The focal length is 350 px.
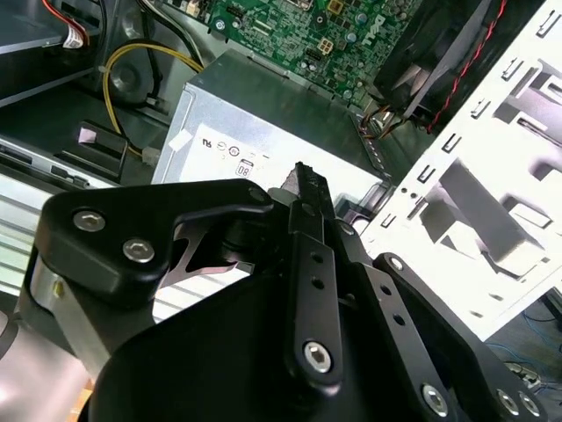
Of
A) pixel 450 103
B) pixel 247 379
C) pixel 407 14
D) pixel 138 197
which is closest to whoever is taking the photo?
pixel 247 379

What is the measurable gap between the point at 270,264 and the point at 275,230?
0.012 meters

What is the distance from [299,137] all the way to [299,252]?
0.128 metres

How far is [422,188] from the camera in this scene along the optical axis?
0.208m

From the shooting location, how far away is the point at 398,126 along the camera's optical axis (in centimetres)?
26.1

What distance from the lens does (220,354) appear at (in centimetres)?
6.6

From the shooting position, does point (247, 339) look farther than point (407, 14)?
No

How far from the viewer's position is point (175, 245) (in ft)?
0.321

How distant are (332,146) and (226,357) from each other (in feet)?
0.593

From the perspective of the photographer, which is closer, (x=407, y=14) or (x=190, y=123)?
(x=190, y=123)

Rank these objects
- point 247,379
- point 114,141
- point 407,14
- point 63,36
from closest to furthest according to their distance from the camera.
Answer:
point 247,379, point 114,141, point 63,36, point 407,14

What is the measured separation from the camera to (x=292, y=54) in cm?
31.5

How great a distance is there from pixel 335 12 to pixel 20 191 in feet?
0.899

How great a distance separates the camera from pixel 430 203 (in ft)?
1.322

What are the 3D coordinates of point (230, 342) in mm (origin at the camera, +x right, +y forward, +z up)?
(-10, 69, -27)

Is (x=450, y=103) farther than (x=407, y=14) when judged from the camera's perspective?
No

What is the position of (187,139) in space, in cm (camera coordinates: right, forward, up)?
(-5.6, 21.2, 4.2)

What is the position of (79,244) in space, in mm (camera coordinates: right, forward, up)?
(-41, 70, -7)

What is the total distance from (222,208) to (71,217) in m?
0.040

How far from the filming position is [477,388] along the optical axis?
8.2 cm

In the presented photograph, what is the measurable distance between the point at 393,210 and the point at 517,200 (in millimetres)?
262

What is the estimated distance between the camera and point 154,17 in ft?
0.991

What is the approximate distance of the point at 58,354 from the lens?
397mm
